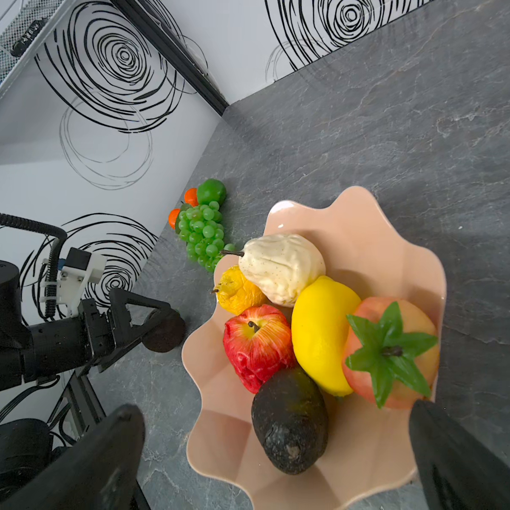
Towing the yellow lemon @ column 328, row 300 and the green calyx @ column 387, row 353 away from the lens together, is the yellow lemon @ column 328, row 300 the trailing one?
no
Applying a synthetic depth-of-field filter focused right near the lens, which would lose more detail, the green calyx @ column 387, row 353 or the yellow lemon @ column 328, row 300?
the yellow lemon
